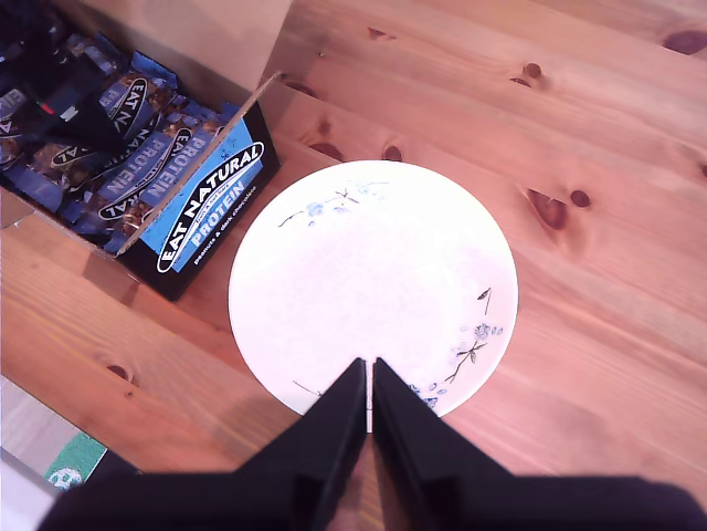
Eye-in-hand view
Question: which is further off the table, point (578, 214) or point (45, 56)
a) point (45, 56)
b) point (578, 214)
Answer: a

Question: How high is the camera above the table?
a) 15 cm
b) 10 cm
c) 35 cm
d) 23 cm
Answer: c

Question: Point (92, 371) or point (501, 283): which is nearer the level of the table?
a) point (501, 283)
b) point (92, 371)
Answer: b

